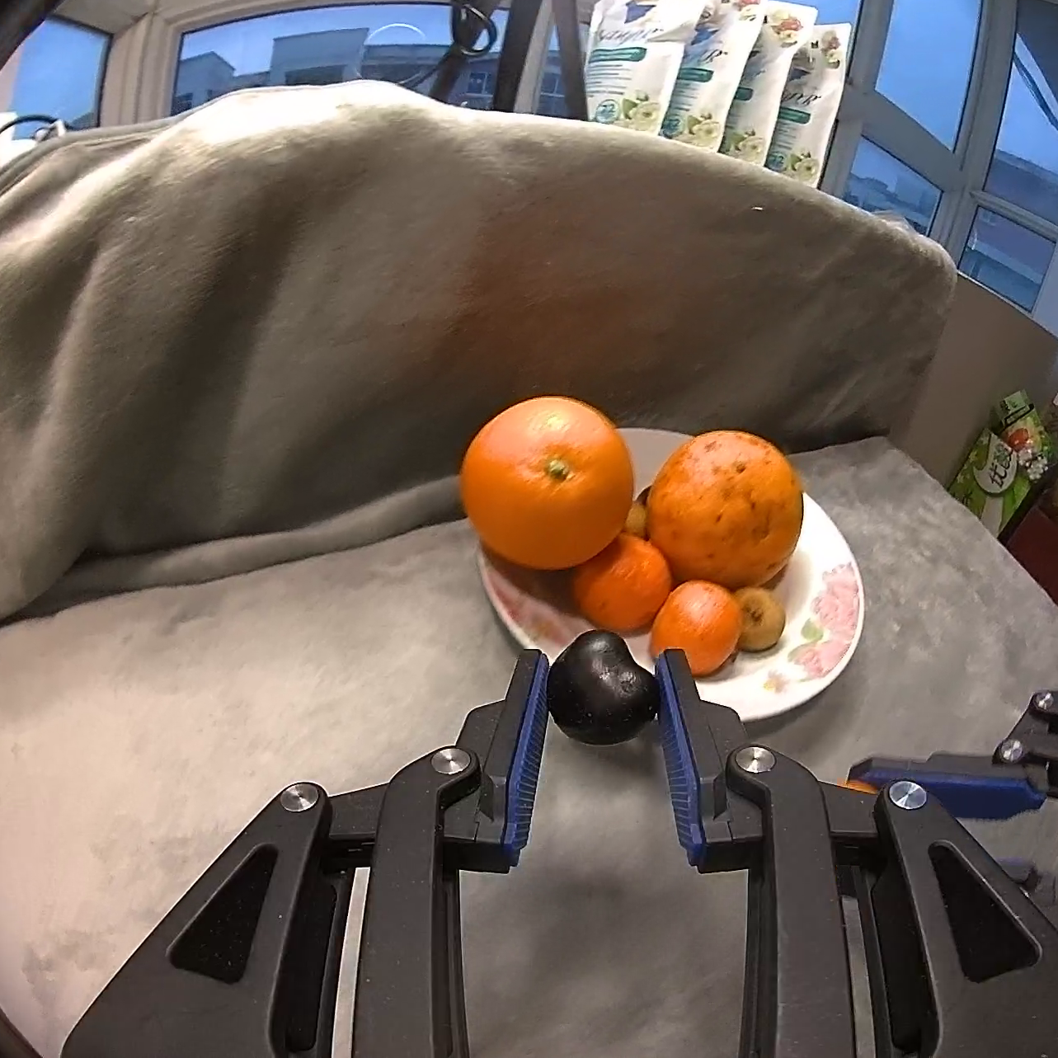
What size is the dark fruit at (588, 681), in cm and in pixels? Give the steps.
Real size: about 2.7 cm
Edges: (563, 651), (636, 736)
Size in pixels = sqrt((636 - 563)^2 + (736 - 651)^2) = 112 px
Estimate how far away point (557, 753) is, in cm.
17.1
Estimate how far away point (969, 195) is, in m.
1.182
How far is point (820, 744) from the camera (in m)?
0.185
